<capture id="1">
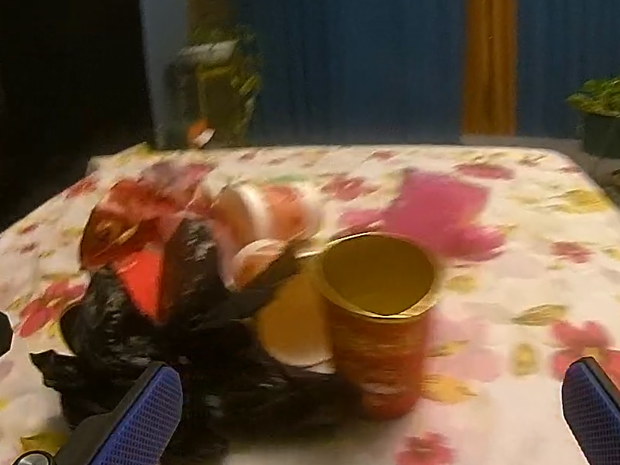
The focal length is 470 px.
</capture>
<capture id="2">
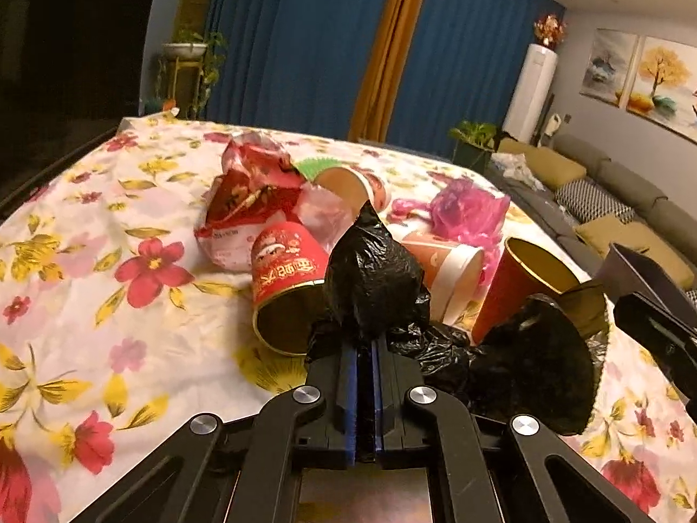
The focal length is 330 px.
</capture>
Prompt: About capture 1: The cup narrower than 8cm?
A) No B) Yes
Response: B

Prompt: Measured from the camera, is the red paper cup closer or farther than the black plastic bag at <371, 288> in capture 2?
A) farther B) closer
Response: A

